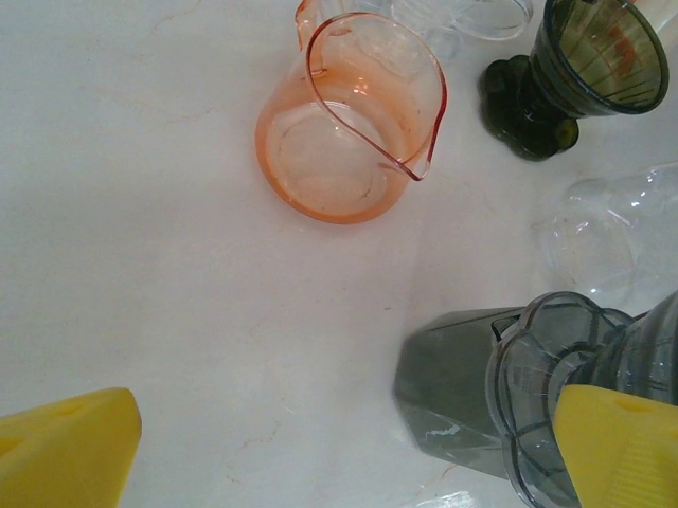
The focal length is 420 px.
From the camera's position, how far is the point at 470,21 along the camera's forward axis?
306 millimetres

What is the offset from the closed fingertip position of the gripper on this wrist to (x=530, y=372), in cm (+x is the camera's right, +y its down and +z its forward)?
(7.6, 1.3, 7.5)

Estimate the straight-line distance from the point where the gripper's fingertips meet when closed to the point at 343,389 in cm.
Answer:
15.7

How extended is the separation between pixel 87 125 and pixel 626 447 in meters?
0.278

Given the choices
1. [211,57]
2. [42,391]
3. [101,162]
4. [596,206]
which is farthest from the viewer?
[596,206]

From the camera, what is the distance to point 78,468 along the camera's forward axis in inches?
2.93

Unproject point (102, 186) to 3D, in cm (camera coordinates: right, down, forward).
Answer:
(-13.3, -3.7, 23.1)

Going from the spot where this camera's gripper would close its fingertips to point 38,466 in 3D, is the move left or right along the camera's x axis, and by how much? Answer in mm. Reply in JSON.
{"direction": "left", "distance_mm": 49}

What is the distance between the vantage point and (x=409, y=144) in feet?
0.950

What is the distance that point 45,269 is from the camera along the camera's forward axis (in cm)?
21.2

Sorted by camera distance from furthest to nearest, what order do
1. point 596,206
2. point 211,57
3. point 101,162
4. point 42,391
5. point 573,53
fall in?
point 596,206, point 573,53, point 211,57, point 101,162, point 42,391

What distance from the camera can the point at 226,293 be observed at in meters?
0.237

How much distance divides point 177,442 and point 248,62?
238 millimetres

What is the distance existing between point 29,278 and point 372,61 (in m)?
0.228

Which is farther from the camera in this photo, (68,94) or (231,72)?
(231,72)

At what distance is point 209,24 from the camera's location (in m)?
0.280

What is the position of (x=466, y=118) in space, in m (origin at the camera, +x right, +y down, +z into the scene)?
(0.102, -0.108, 0.332)

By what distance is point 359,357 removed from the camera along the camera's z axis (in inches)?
9.92

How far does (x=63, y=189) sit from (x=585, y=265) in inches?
14.37

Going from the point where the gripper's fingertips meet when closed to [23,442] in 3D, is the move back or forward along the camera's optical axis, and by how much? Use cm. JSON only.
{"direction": "back", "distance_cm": 2.5}

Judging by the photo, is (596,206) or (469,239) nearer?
(469,239)

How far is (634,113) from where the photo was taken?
0.270m

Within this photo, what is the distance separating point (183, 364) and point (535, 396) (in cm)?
17.0

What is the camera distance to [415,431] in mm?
245

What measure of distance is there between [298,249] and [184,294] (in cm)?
7.1

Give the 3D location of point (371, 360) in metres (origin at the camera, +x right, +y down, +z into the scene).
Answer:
(0.019, 0.065, 0.254)
